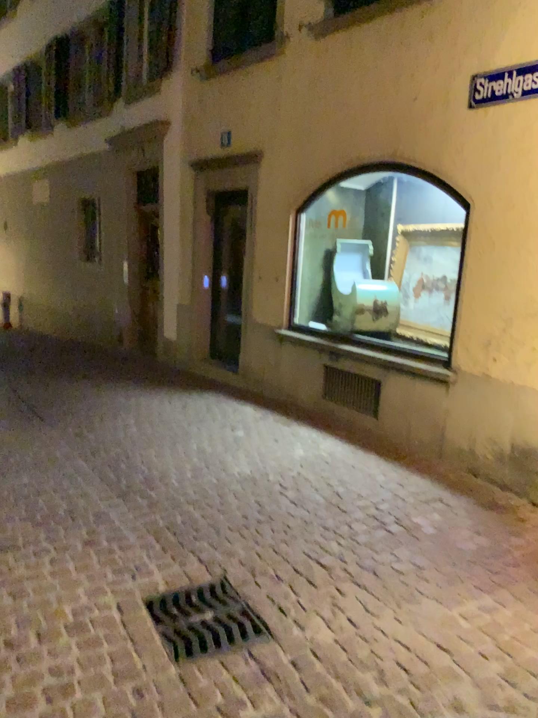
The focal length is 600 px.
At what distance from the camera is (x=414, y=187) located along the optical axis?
4953 mm

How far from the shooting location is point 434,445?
4.27 metres

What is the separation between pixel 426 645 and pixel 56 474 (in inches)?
104

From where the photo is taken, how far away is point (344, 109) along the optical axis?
4.78 m

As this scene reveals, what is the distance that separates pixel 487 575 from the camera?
9.11 feet

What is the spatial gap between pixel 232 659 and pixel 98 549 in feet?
3.49

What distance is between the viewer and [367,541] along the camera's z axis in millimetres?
3098

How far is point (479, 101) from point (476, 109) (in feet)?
0.17

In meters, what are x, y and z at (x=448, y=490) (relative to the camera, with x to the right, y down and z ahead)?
(1.16, 0.89, 3.83)

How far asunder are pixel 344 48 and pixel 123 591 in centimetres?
426

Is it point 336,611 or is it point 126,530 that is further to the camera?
point 126,530

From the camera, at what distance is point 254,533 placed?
3.17 metres

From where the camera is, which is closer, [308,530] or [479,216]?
[308,530]

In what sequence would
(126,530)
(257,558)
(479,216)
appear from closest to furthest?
(257,558), (126,530), (479,216)

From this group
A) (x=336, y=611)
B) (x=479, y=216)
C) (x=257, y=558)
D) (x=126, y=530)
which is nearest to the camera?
(x=336, y=611)

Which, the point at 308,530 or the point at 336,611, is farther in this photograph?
the point at 308,530

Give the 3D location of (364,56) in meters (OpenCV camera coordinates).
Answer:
(0.74, -2.28, 4.62)

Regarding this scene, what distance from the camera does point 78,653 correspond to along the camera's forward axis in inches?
84.6

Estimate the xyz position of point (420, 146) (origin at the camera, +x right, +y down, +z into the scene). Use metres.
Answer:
(1.08, -1.45, 4.23)

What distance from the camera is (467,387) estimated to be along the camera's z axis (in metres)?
4.02

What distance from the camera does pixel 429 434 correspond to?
430cm

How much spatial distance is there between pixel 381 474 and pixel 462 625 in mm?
1729

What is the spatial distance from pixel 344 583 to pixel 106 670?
1097 millimetres
